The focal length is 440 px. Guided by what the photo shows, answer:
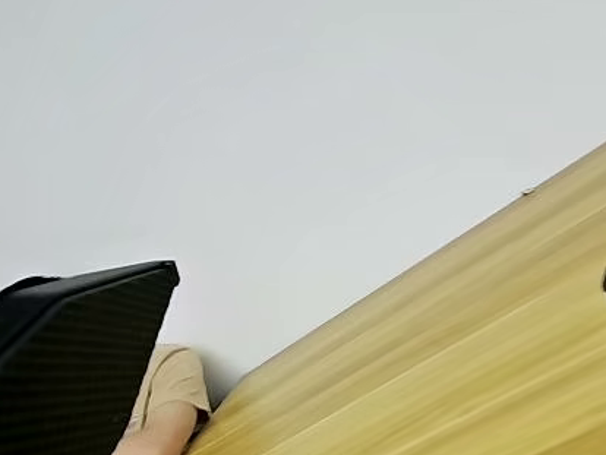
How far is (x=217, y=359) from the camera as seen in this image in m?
0.901

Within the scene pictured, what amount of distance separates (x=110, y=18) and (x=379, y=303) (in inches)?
24.69

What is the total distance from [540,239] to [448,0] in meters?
0.361

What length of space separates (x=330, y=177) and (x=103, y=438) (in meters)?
0.670

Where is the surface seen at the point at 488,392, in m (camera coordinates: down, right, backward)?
(0.128, 0.142, -0.324)

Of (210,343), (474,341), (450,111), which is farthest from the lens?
(210,343)

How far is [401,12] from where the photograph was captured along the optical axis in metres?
0.628

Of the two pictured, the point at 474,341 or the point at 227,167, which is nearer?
the point at 474,341

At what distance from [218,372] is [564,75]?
802 mm

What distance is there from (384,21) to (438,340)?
1.514 ft

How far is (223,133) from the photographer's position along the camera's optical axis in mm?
765

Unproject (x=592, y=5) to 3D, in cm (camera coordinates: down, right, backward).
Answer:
(-30.1, 38.7, -54.8)

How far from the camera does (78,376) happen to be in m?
0.072

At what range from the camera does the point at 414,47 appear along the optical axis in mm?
636

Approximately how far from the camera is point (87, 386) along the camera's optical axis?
0.074 meters

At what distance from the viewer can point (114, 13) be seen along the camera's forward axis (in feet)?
2.503

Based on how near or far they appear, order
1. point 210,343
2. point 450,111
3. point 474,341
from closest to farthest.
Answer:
1. point 474,341
2. point 450,111
3. point 210,343

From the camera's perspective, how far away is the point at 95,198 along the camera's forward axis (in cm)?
87.0

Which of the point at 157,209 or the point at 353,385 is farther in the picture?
the point at 157,209

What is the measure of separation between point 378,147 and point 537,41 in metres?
0.272

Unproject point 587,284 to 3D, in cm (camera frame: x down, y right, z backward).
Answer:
(5.0, 24.7, -35.3)

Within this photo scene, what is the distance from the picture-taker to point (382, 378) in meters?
0.467

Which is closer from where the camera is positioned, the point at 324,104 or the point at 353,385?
the point at 353,385
